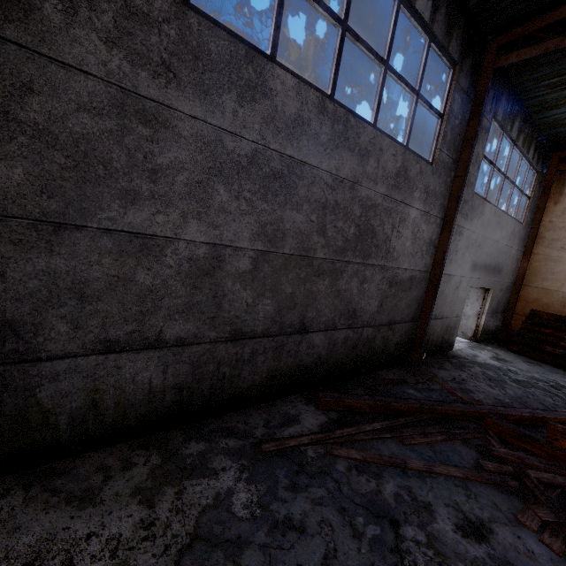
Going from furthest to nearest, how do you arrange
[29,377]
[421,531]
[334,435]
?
[334,435] > [421,531] > [29,377]

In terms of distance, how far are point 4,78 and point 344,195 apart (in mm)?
4092

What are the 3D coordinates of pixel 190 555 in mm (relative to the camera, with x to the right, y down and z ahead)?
(-774, 2284, 2369)

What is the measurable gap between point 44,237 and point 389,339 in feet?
21.5

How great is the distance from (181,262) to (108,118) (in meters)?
1.54

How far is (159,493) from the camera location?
9.40 ft

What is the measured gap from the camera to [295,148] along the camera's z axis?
3.96m

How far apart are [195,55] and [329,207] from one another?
262 centimetres

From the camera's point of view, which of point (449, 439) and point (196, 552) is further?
point (449, 439)

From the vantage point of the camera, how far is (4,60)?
86.0 inches

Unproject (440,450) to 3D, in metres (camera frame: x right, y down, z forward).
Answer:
(2.38, 2.52, 4.26)

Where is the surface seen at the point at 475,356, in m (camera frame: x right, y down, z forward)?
(6.27, 2.41, 9.23)

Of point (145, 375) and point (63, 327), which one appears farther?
point (145, 375)

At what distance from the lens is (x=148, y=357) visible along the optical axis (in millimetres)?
3361

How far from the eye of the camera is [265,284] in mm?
4172

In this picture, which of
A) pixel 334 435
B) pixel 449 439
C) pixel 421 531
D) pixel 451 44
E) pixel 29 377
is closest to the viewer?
pixel 29 377

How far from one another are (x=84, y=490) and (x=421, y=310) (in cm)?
737

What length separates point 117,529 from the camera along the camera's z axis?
2.47 m

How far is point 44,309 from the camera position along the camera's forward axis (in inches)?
105

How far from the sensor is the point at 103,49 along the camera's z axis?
8.25ft

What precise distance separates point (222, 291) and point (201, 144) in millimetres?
1772

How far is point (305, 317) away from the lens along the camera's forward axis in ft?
15.9

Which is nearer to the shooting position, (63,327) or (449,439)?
(63,327)
